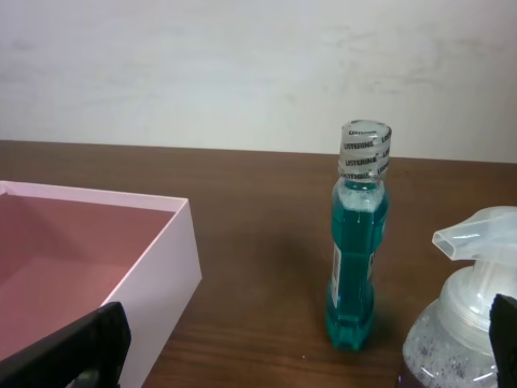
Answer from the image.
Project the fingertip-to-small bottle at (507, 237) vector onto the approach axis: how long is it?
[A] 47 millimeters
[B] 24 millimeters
A
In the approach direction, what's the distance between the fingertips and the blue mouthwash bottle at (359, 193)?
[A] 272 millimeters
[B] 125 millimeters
B
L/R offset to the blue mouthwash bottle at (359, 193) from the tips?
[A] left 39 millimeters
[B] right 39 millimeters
B
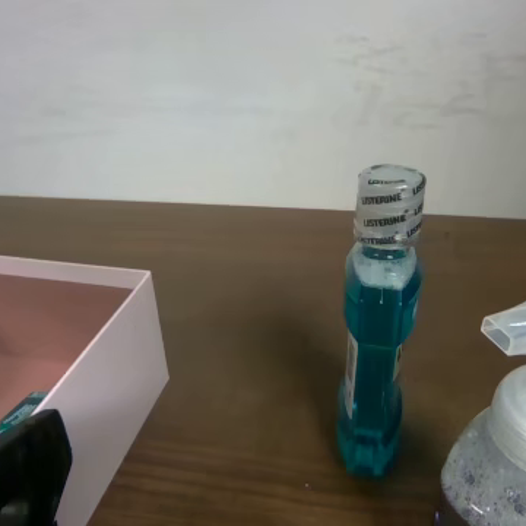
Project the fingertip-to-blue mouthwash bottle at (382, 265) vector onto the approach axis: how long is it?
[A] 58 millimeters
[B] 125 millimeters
B
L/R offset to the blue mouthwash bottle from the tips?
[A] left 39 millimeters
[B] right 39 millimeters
B
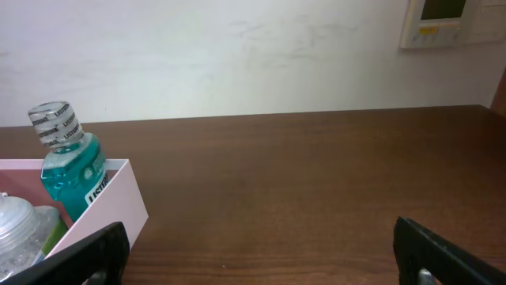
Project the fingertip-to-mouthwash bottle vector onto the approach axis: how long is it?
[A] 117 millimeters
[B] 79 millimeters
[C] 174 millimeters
A
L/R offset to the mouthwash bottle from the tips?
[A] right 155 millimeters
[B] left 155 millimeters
B
